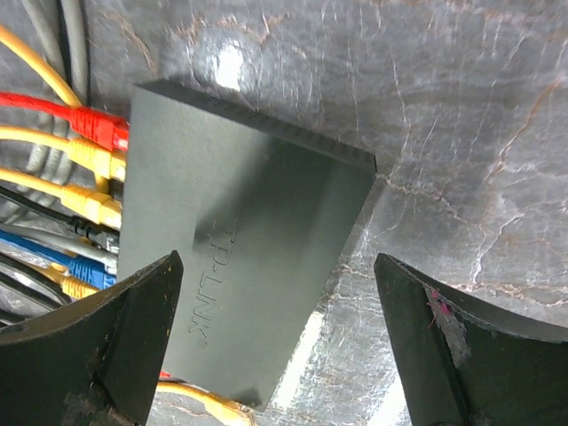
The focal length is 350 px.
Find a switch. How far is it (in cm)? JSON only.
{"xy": [240, 240], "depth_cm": 15.3}
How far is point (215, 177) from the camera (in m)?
0.143
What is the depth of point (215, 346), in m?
0.186
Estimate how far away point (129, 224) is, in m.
0.162
